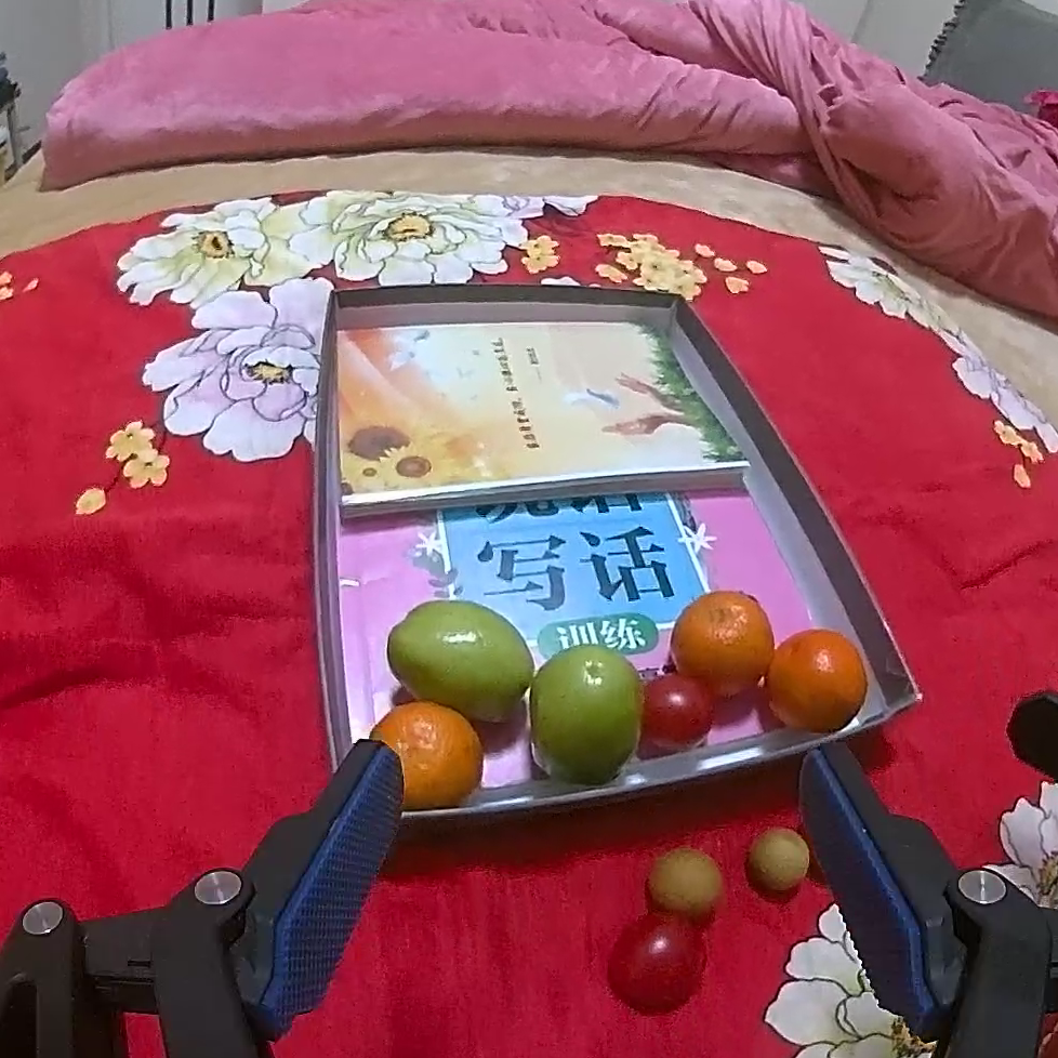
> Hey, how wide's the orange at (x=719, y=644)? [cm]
Looks like 3.9 cm.
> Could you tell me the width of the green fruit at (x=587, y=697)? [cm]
My estimate is 3.5 cm.
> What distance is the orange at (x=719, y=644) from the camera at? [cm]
24.7 cm.
